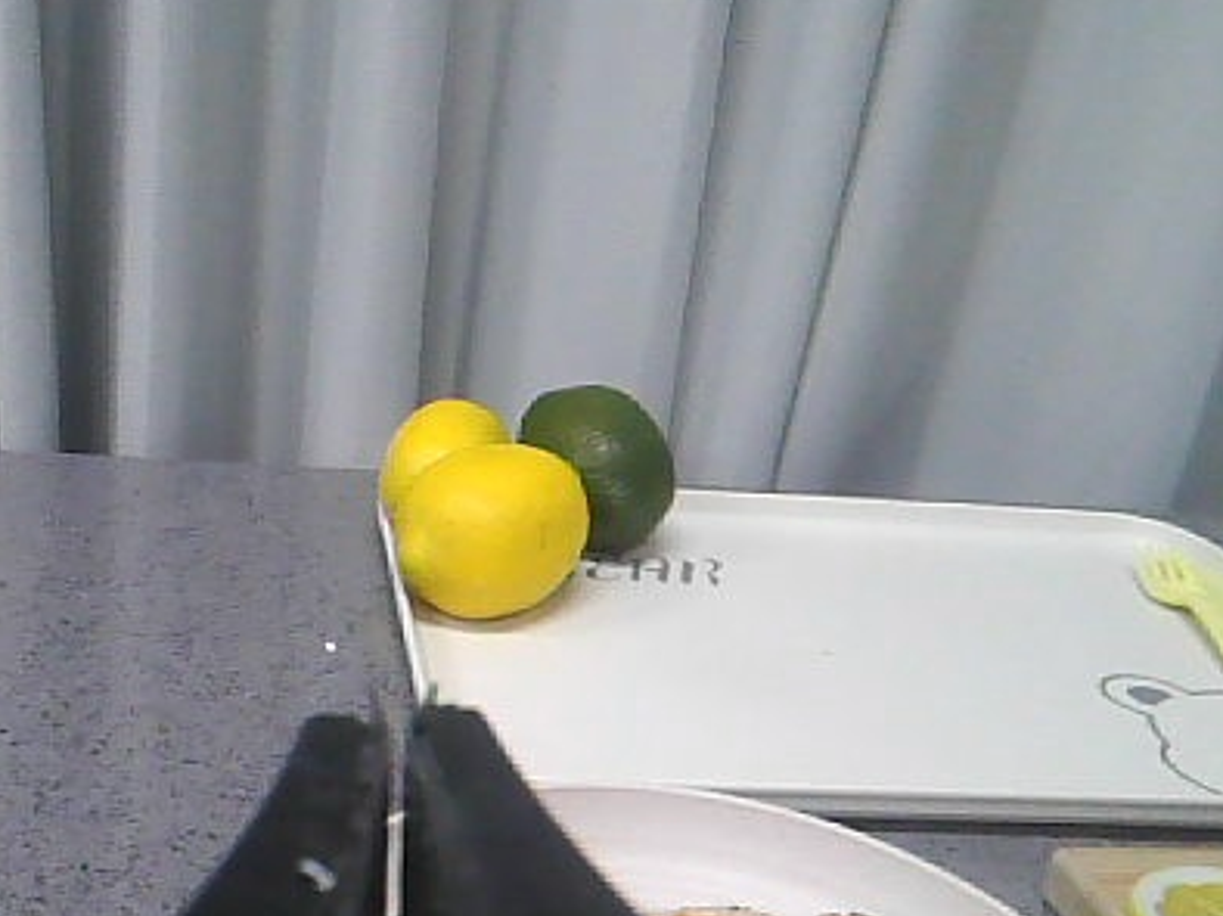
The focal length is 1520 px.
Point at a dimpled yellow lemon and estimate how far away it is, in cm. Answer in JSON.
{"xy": [495, 516], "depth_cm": 54.7}
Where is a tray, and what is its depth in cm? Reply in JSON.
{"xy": [833, 656], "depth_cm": 56.5}
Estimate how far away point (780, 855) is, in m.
0.404
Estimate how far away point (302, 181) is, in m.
0.730
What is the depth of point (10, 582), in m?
0.585
